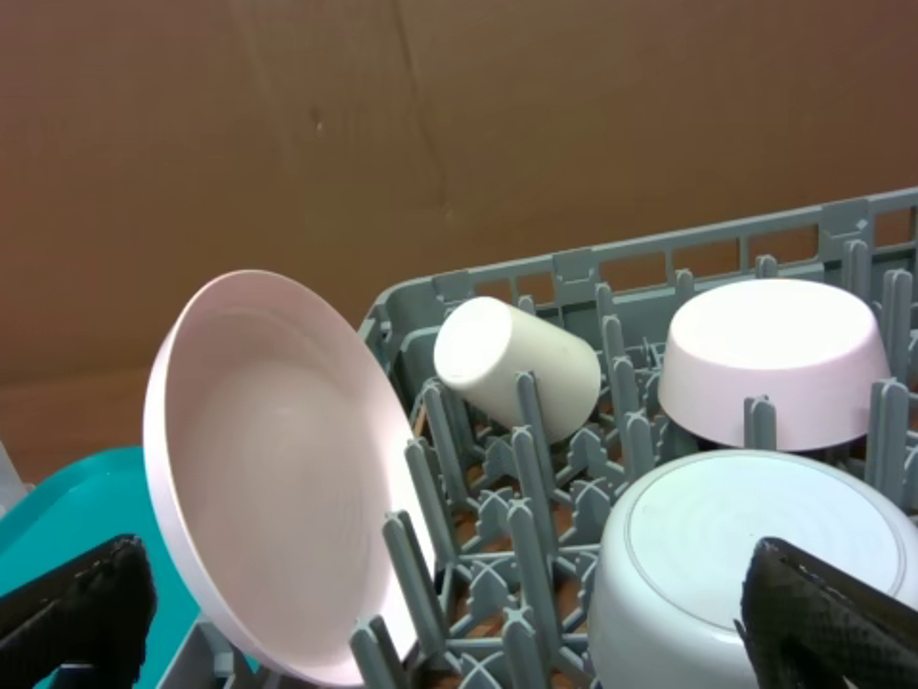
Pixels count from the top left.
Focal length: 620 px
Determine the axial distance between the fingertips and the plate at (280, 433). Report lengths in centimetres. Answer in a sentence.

The axial distance from the jaws to the plate at (280, 433) is 17.8 cm.

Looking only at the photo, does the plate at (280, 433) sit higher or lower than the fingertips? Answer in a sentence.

The plate at (280, 433) is higher in the photo.

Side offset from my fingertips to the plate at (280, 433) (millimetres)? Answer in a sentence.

Centering the tool tip on the plate at (280, 433) calls for a sideways translation of 80 mm to the left.

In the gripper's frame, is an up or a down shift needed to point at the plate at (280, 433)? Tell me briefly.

You'd move down.

